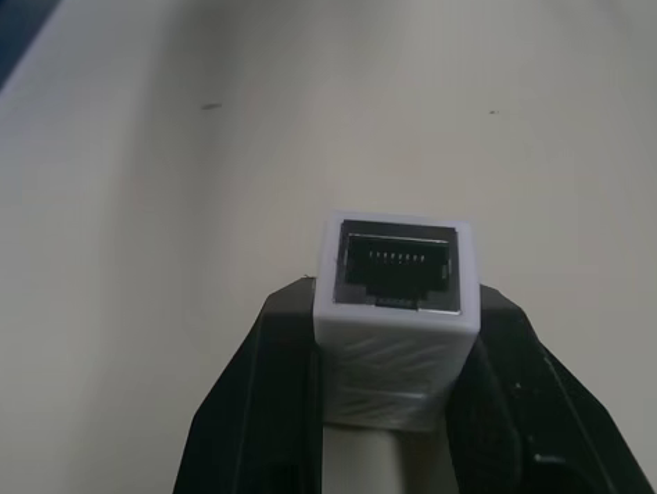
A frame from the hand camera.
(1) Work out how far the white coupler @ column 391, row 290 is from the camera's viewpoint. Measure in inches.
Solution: ~3 in.
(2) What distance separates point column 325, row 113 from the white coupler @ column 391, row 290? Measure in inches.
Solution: ~4 in.
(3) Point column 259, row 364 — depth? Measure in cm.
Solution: ~7 cm.
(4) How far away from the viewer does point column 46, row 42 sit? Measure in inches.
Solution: ~7 in.
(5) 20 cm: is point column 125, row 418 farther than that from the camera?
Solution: No.
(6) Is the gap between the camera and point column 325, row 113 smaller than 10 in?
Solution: Yes.
